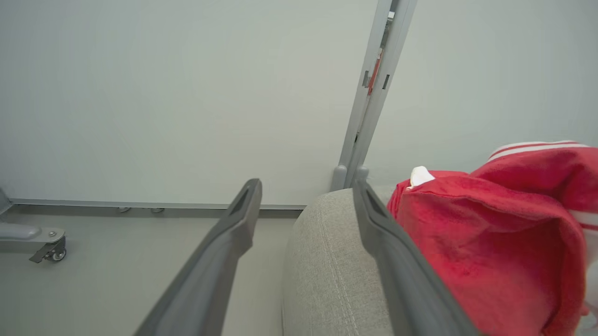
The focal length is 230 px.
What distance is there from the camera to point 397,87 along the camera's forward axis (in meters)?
0.59

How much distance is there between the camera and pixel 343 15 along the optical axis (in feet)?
1.60

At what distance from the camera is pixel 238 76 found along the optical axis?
528 millimetres

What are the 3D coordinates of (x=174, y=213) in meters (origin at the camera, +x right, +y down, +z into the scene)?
(-0.421, 0.154, 0.771)

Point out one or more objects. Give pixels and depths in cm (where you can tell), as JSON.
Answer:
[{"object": "seat", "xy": [323, 261], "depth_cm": 30.7}, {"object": "caster", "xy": [51, 249], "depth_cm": 54.1}, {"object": "clothing", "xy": [490, 233]}]

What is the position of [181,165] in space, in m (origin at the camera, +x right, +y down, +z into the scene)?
(-0.323, -0.005, 0.631)

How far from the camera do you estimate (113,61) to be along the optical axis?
0.48 m

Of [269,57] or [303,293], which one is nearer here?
[303,293]

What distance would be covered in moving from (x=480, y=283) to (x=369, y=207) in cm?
16.3

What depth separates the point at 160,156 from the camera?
0.61m

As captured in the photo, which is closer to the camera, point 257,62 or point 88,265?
point 257,62

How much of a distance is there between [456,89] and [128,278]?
988mm

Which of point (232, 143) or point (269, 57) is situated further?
point (232, 143)

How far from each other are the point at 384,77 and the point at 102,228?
36.23 inches

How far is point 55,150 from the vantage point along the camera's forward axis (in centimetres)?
56.2

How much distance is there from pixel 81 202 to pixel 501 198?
934 mm

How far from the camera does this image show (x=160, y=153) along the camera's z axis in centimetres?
60.5

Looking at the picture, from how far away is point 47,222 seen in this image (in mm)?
665
